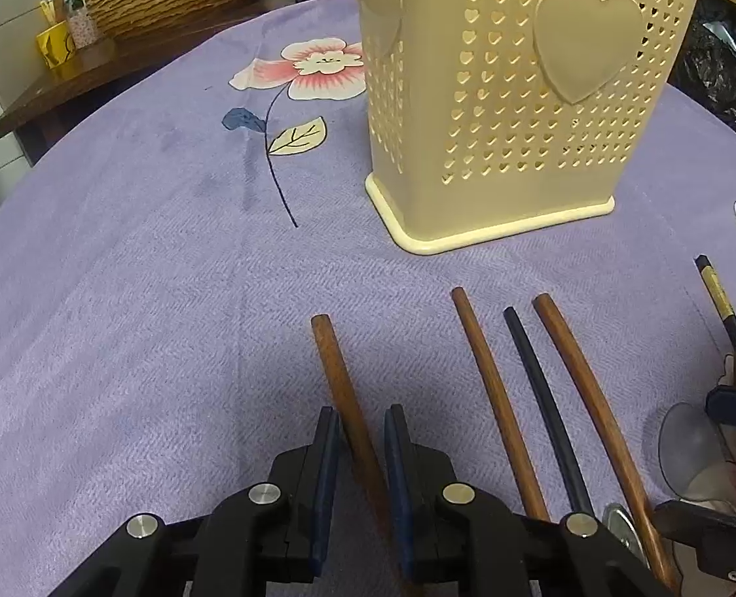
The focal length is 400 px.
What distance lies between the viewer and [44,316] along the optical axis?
15.3 cm

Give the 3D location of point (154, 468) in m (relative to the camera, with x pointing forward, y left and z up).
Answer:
(0.114, 0.073, -0.057)

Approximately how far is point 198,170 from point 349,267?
12.0 cm

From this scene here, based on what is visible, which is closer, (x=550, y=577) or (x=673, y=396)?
(x=550, y=577)

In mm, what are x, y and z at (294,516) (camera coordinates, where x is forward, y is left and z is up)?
(71, 15, -43)

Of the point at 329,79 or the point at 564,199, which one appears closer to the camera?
the point at 564,199

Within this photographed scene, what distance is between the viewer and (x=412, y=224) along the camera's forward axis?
6.46 inches

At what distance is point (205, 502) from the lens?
0.356ft

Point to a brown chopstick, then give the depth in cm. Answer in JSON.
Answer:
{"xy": [335, 362], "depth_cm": 13.7}

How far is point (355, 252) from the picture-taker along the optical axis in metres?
0.171

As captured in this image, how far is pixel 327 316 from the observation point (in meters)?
0.151

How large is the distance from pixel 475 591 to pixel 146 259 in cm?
18.6

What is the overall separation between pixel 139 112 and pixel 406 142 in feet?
0.910

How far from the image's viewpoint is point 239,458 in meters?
0.118

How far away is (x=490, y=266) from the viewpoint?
0.166 meters

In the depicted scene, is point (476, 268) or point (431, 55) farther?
point (476, 268)

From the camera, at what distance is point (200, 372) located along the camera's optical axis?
0.137 meters

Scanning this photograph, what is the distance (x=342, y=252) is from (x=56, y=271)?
15.9cm

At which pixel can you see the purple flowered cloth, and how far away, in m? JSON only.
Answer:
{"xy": [132, 303], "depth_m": 0.156}
